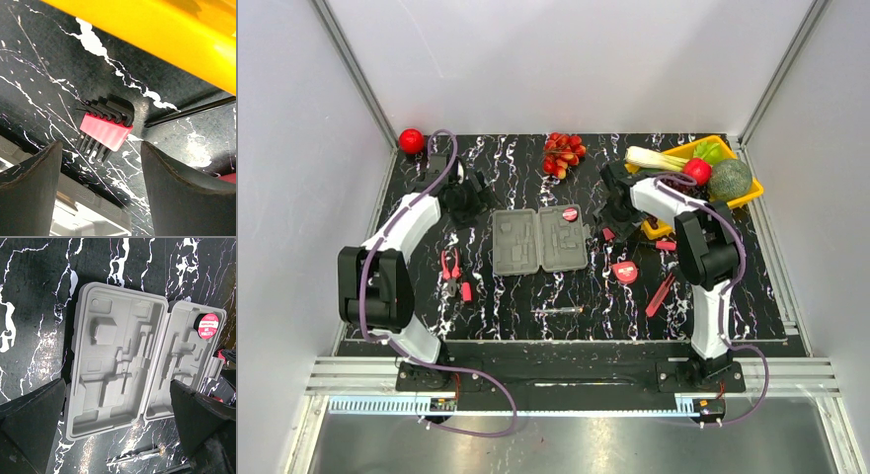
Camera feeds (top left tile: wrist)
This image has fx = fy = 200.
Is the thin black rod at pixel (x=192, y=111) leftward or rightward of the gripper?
right
